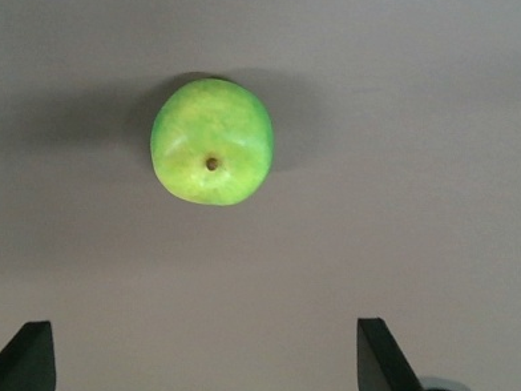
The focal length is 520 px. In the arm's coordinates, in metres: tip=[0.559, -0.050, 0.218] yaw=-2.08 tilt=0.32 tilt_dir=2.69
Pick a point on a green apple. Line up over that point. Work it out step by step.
Green apple: pixel (211, 133)
Where the gripper would land: (213, 126)
Gap right in the image ≈ -0.001 m
Gap up in the image ≈ -0.004 m
Image right, in the arm's axes = (cos(yaw), sin(yaw)) = (cos(-2.08), sin(-2.08)) = (-0.487, -0.873)
Image up, in the arm's axes = (-sin(yaw), cos(yaw)) = (0.873, -0.487)
Move = gap right × image right + gap up × image up = -0.001 × (-0.487, -0.873) + (-0.004) × (0.873, -0.487) = (-0.003, 0.003) m
Goal = tip + move = (0.559, -0.050) + (-0.003, 0.003) = (0.556, -0.047) m
Distance to move = √((-0.003)² + 0.003²) = 0.004 m
Already lined up (within 0.02 m)? 0.004 < 0.02, so yes
